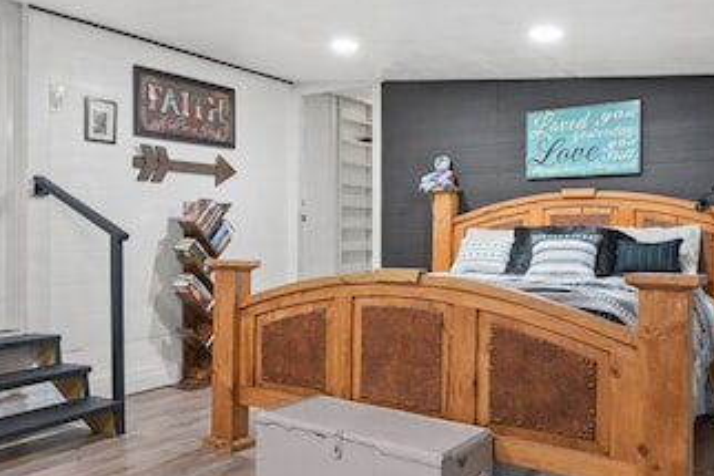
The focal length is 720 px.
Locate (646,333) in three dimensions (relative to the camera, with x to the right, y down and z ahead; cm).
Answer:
(86, 29, 224)

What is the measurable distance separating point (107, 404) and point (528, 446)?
6.60ft

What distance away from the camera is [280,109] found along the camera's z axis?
553 centimetres

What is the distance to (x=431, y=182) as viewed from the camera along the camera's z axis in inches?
202

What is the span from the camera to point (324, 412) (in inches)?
107

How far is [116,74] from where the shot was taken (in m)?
4.16

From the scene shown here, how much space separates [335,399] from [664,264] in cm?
215

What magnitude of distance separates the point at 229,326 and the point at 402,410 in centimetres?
94

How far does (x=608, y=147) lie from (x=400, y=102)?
1.46 m

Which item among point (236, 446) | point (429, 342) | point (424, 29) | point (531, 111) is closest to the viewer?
point (429, 342)

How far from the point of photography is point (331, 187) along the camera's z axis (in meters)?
6.32

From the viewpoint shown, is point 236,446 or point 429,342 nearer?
point 429,342

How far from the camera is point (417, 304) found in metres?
2.80

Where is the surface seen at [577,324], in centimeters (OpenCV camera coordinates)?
(72, 29, 244)

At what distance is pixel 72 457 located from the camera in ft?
10.2

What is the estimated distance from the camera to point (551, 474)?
2.63 meters

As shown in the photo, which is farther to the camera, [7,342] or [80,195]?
[80,195]

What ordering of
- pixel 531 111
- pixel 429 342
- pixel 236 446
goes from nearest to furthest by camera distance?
pixel 429 342 < pixel 236 446 < pixel 531 111

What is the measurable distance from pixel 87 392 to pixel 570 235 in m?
2.85

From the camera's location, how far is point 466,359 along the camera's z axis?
8.76 ft

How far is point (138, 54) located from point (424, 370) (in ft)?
8.97

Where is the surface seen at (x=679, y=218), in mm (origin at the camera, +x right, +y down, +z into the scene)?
(1945, -119, 4553)

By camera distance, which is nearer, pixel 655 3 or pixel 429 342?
pixel 429 342
